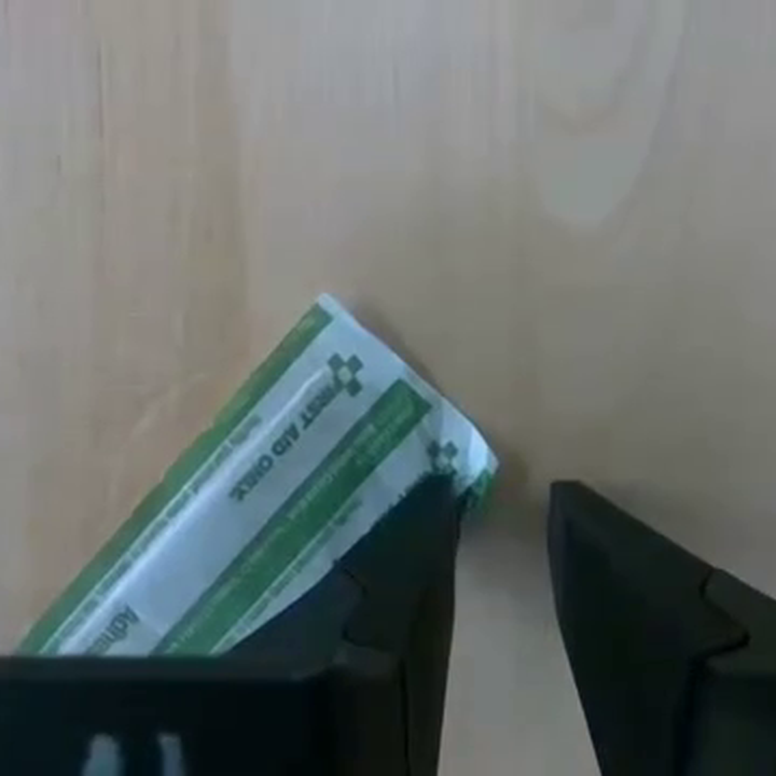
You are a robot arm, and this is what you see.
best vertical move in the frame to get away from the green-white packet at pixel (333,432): down
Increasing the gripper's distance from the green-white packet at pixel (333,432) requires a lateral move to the right.
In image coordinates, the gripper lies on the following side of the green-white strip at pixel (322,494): right.
